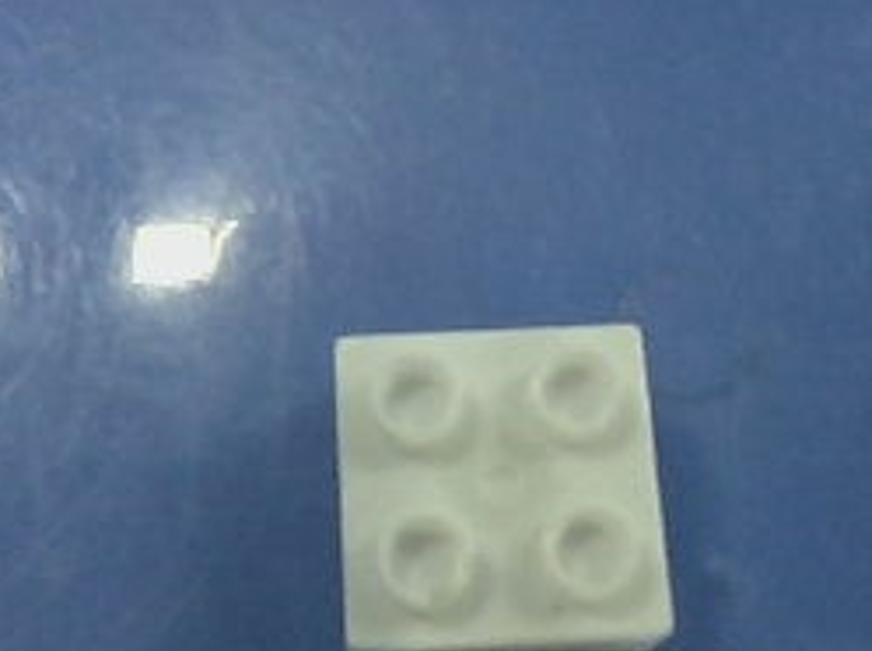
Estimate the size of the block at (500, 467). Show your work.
Physical size ≈ 3.2 cm
Endpoints: (493, 329), (510, 647)
Size in the image = √((510 - 493)² + (647 - 329)²) = 318 px
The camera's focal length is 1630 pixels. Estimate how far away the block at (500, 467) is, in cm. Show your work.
Depth = focal length · physical size / size in the image = 1630 · 3.2 / 318 = 16.4 cm
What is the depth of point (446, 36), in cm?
20.1
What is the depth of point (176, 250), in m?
0.189
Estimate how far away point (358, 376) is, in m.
0.164
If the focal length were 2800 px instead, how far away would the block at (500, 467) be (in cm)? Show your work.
Depth = focal length · physical size / size in the image = 2800 · 3.2 / 318 = 28.2 cm
